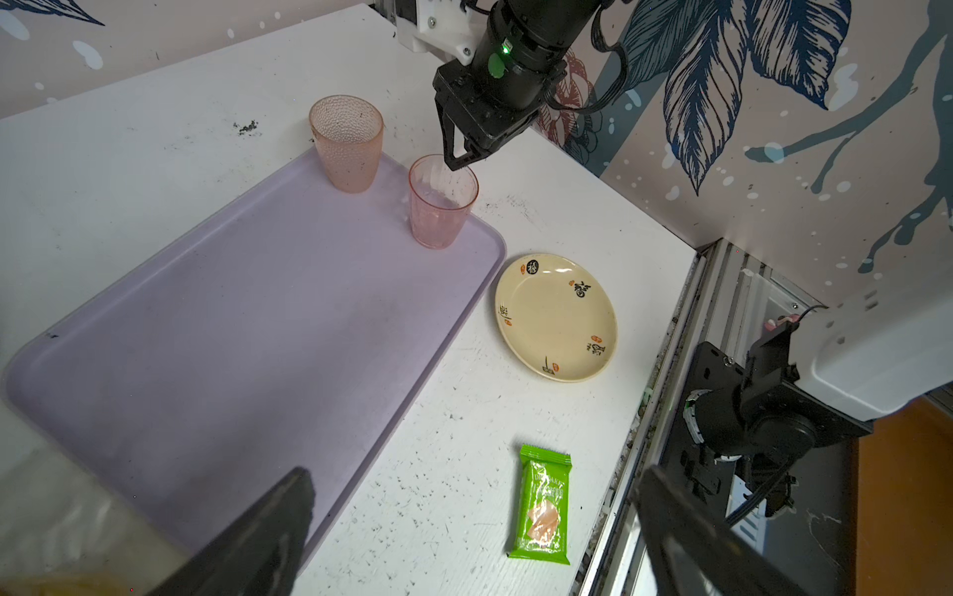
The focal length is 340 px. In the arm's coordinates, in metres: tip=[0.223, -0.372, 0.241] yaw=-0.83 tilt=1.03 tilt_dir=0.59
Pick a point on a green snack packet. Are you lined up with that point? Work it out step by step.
Green snack packet: pixel (544, 501)
Where the gripper would land if it went straight down: (408, 500)
Offset right in the picture: about 0.117 m
Offset up in the picture: about -0.003 m
Picture right, in the arm's axes = (cos(yaw), sin(yaw)) = (cos(-0.83), sin(-0.83)) = (0.675, -0.738)
Picture up, in the arm's axes = (-sin(yaw), cos(yaw)) = (0.738, 0.675)
Move = offset right * picture right + offset up * picture up = 0.117 * (0.675, -0.738) + (-0.003) * (0.738, 0.675) = (0.077, -0.088) m
Goal = tip + move = (0.223, -0.372) + (0.077, -0.088) = (0.300, -0.460) m
Distance to move = sqrt(0.077^2 + (-0.088)^2) = 0.117 m
Lined up (within 0.02 m)? 0.117 >= 0.02, so no
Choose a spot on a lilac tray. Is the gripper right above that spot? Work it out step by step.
Lilac tray: pixel (249, 361)
Where the gripper would land if it went straight down: (408, 500)
Offset right in the picture: about -0.150 m
Offset up in the picture: about 0.102 m
Picture right, in the arm's axes = (cos(yaw), sin(yaw)) = (cos(-0.83), sin(-0.83)) = (0.675, -0.738)
Picture up, in the arm's axes = (-sin(yaw), cos(yaw)) = (0.738, 0.675)
Move = offset right * picture right + offset up * picture up = -0.150 * (0.675, -0.738) + 0.102 * (0.738, 0.675) = (-0.026, 0.180) m
Goal = tip + move = (0.223, -0.372) + (-0.026, 0.180) = (0.197, -0.192) m
Distance to move = sqrt((-0.026)^2 + 0.180^2) = 0.182 m
Lined up (within 0.02 m)? 0.182 >= 0.02, so no
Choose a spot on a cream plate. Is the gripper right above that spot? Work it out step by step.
Cream plate: pixel (554, 307)
Where the gripper would land if it went straight down: (408, 500)
Offset right in the picture: about 0.157 m
Offset up in the picture: about 0.187 m
Picture right, in the arm's axes = (cos(yaw), sin(yaw)) = (cos(-0.83), sin(-0.83)) = (0.675, -0.738)
Picture up, in the arm's axes = (-sin(yaw), cos(yaw)) = (0.738, 0.675)
Move = offset right * picture right + offset up * picture up = 0.157 * (0.675, -0.738) + 0.187 * (0.738, 0.675) = (0.244, 0.010) m
Goal = tip + move = (0.223, -0.372) + (0.244, 0.010) = (0.467, -0.362) m
Distance to move = sqrt(0.244^2 + 0.010^2) = 0.244 m
Lined up (within 0.02 m)? 0.244 >= 0.02, so no
